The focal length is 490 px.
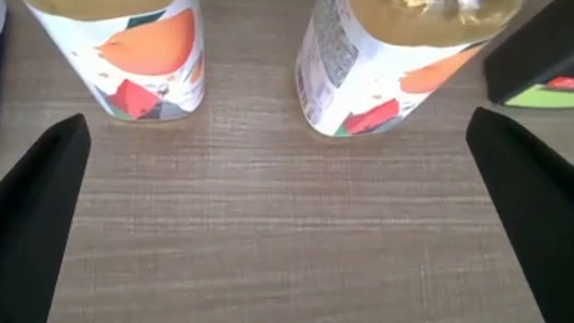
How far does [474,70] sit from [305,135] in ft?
0.402

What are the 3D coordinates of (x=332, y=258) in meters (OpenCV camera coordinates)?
(0.025, 0.056, 0.282)

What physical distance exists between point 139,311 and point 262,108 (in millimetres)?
137

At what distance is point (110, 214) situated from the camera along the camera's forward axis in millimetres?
264

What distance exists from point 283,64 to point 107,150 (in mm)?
121

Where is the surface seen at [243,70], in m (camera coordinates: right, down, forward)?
(-0.028, -0.057, 0.300)

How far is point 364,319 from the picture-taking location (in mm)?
276

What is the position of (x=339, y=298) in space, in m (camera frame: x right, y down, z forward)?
(0.029, 0.077, 0.277)

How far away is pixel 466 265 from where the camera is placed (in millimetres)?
295

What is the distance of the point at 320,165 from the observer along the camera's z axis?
0.967ft

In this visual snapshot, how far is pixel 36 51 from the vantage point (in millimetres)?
278

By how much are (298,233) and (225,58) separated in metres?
0.117

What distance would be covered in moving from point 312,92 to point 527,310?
0.585ft

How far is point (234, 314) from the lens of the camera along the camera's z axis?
26.3cm

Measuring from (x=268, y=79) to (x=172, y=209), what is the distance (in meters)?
0.101

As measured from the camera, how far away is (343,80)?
0.223 metres

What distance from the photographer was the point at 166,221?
269mm

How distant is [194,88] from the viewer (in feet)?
0.835
